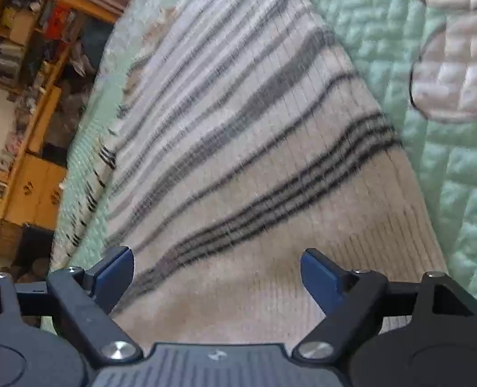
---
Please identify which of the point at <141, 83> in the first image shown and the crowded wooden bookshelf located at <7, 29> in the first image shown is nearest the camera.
The point at <141, 83> in the first image shown
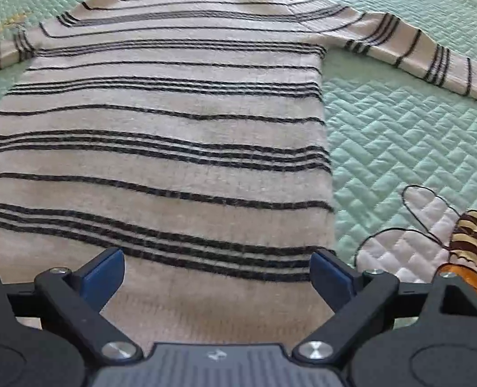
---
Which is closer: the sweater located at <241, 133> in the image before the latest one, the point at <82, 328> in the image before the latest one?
The point at <82, 328> in the image before the latest one
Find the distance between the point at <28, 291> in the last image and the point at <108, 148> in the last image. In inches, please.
Around 8.5 inches
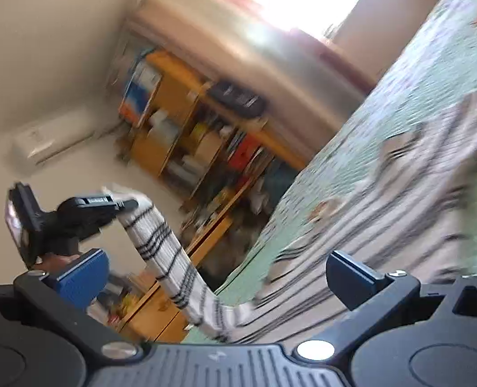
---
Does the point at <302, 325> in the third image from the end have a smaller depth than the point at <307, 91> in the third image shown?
Yes
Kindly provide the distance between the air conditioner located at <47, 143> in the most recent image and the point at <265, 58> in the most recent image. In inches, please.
Around 72.8 inches
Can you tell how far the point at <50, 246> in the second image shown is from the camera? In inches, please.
Around 8.7 inches
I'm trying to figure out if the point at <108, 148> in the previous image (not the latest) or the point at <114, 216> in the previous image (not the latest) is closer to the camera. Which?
The point at <114, 216> in the previous image (not the latest)
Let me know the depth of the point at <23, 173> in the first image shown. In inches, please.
Around 59.2 inches
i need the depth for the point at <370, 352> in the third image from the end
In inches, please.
Around 2.2 inches
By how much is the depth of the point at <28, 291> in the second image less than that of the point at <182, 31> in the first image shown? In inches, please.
16.0 inches
